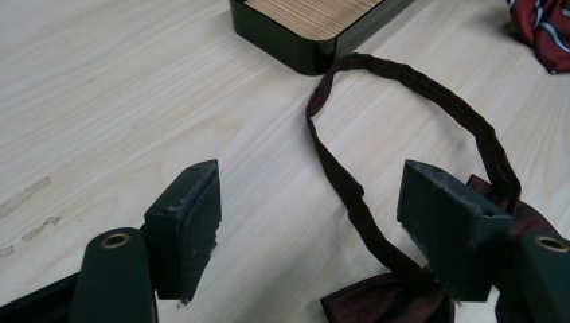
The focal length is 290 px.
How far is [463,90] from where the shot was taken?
8.53 inches

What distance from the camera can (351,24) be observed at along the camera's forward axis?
20.3 centimetres

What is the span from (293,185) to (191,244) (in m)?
0.100

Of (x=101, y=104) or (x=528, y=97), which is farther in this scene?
(x=528, y=97)

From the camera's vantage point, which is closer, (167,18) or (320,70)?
(320,70)

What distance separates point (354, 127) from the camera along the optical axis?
0.193 m

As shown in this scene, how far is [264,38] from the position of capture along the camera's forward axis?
0.217 metres

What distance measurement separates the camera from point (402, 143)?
0.189 meters

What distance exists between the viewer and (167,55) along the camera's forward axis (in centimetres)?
22.1

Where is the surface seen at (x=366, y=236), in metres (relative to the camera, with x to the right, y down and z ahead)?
(0.040, 0.037, 0.142)

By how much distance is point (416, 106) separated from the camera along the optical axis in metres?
0.206

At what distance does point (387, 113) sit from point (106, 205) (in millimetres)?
183

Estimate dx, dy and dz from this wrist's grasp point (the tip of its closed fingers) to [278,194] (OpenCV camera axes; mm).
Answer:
(-13, 12, 53)

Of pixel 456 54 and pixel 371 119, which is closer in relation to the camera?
pixel 371 119

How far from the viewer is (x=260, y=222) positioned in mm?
156

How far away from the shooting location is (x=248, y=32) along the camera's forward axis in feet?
0.742

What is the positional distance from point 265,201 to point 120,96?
127 mm

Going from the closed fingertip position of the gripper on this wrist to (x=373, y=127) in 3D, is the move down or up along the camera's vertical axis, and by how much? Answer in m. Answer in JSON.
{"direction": "up", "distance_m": 0.029}

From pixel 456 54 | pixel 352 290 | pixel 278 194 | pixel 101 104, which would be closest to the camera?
pixel 352 290

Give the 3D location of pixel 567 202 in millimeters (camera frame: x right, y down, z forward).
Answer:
(169, 25, 172)

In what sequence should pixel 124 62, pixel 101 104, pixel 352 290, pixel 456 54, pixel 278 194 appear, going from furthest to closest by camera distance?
pixel 456 54
pixel 124 62
pixel 101 104
pixel 278 194
pixel 352 290

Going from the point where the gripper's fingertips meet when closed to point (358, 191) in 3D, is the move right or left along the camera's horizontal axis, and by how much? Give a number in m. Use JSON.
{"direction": "right", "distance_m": 0.030}

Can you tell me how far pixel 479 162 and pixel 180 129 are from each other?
0.627ft

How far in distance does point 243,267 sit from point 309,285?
0.033 metres

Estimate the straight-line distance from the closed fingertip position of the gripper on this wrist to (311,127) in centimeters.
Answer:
7.6

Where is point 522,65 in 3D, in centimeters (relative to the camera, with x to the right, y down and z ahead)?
(19.5, -7.8, 23.6)

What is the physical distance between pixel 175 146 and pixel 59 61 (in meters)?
0.122
